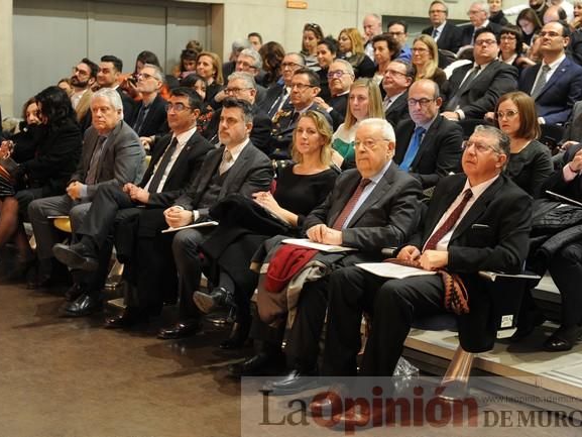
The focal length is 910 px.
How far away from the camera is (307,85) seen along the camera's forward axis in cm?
619

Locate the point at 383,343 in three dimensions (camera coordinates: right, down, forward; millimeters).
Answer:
(397, 536, 3897)

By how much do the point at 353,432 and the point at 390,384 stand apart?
313 millimetres

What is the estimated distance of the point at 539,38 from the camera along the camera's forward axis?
7070 mm

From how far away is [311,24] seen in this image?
32.0 feet

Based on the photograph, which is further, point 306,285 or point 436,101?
point 436,101

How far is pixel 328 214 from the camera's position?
4.67m

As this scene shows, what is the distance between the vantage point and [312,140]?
190 inches

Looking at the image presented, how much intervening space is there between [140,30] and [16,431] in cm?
852

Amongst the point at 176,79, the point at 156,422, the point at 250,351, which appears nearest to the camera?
the point at 156,422

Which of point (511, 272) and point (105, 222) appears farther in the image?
point (105, 222)

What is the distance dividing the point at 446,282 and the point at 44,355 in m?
2.19

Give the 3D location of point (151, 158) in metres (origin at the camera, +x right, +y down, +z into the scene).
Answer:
(-0.91, -0.39, 5.92)

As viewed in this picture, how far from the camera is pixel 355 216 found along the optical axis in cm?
448

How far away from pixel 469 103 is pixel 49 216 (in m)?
3.28

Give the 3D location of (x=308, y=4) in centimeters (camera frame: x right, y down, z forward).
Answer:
(23, -284, 1209)

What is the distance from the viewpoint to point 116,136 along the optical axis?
599 centimetres

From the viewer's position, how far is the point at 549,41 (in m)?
6.83

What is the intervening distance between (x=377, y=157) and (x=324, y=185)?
0.49m

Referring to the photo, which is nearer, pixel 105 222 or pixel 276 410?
pixel 276 410

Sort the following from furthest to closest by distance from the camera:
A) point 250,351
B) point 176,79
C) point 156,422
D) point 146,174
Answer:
point 176,79 → point 146,174 → point 250,351 → point 156,422

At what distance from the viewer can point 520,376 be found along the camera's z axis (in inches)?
163

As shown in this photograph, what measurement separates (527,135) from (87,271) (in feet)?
9.30
